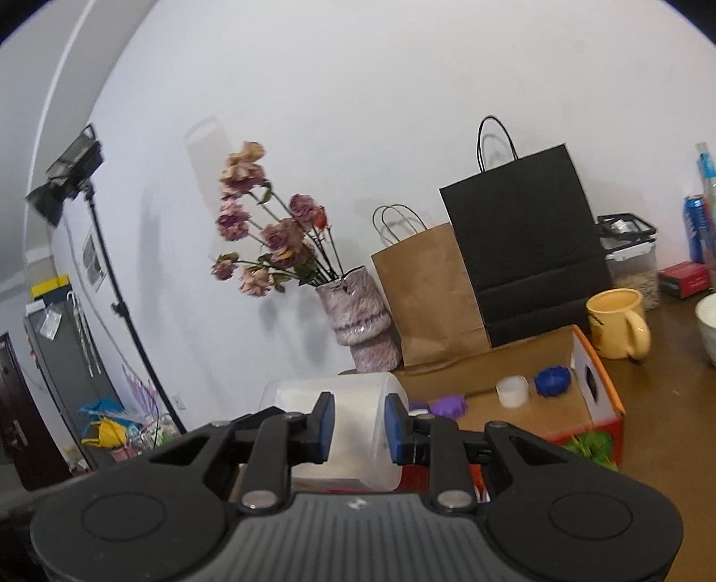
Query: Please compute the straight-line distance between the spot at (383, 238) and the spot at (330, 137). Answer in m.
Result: 0.285 metres.
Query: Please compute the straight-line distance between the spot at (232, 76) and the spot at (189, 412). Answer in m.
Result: 1.548 metres.
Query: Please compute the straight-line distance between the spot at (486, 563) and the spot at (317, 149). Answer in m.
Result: 0.850 metres.
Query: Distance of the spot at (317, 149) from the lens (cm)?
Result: 73.9 centimetres.
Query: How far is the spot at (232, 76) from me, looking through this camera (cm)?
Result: 75.5 centimetres.
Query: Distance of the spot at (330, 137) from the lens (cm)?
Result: 71.4 centimetres.
